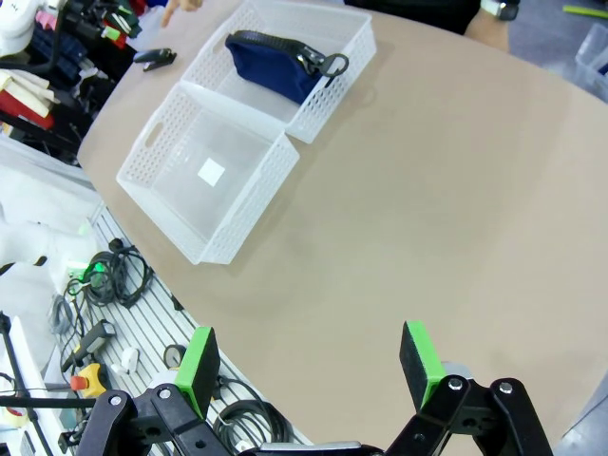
Distance to the black stapler at x=155, y=59 exceeds distance to the spot at x=237, y=48 by how much? [mm] Format: JSON -> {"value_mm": 192}
The spot at x=545, y=31 farther than the navy pouch at x=277, y=65 by? [mm] Format: JSON -> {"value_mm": 740}
How far apart are the navy pouch at x=277, y=65 and the black stapler at x=155, y=59 in real space, point to point? [mm] Format: JSON -> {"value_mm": 427}
Next, the distance between the spot at x=397, y=393 and the spot at x=237, y=48. [mm] Format: JSON -> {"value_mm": 565}
Find the real distance, not the image one, between the spot at x=347, y=220 and the spot at x=69, y=200. [mm] Format: JSON -> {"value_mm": 1944}
